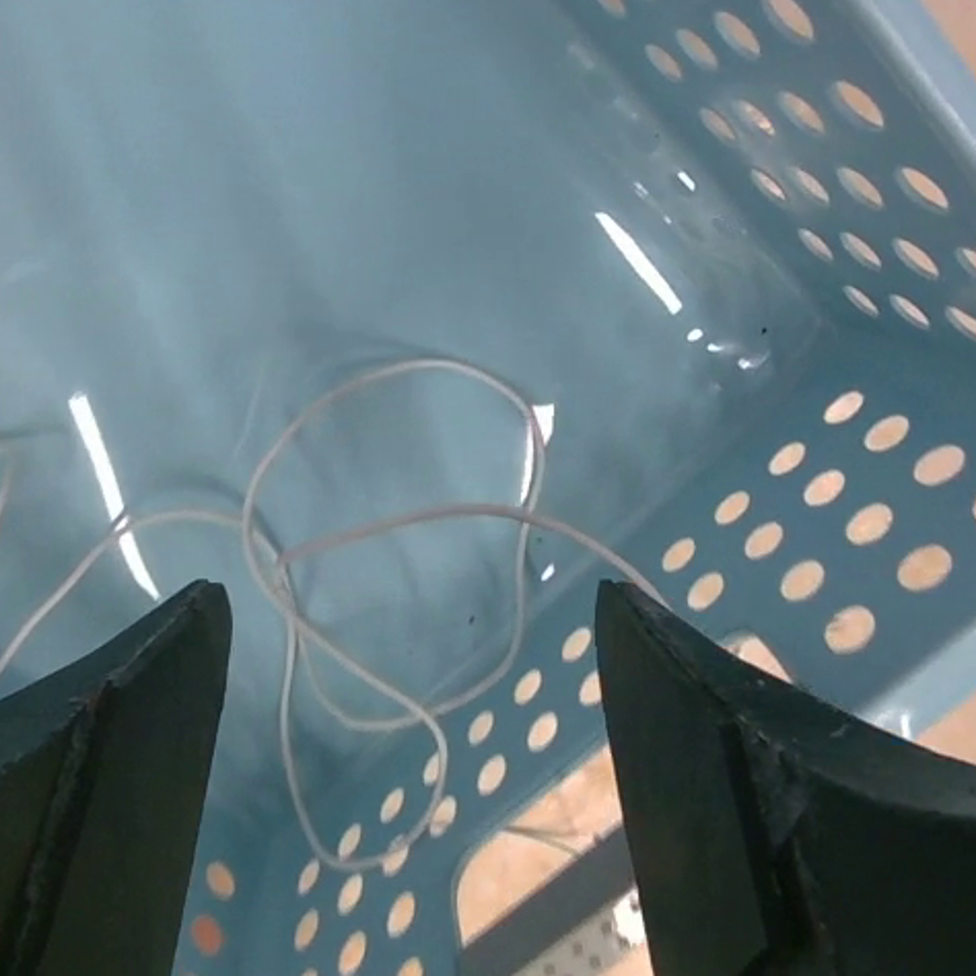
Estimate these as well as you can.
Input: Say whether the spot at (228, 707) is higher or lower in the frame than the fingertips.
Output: Lower.
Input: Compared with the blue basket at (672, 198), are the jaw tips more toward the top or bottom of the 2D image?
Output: Bottom.
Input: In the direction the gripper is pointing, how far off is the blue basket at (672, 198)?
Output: 3.2in.
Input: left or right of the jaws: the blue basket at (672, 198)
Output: Right.
